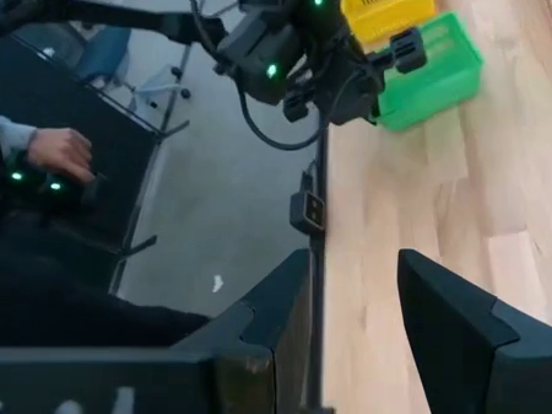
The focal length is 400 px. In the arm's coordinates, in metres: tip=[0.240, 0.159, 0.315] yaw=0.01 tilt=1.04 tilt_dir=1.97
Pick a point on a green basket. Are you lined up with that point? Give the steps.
Green basket: pixel (421, 92)
Spot straight below the gripper: (535, 387)
Gap right in the picture ≈ -0.039 m
Gap up in the picture ≈ 0.334 m
Picture right, in the arm's axes = (cos(yaw), sin(yaw)) = (cos(0.01), sin(0.01)) = (1.000, 0.010)
Picture up, in the arm's axes = (-sin(yaw), cos(yaw)) = (-0.010, 1.000)
Move = gap right × picture right + gap up × picture up = -0.039 × (1.000, 0.010) + 0.334 × (-0.010, 1.000) = (-0.042, 0.334) m
New position = tip + move = (0.240, 0.159) + (-0.042, 0.334) = (0.198, 0.493) m
Distance to move = √((-0.042)² + 0.334²) = 0.337 m
Lined up (within 0.02 m)? 0.337 ≥ 0.02, so no
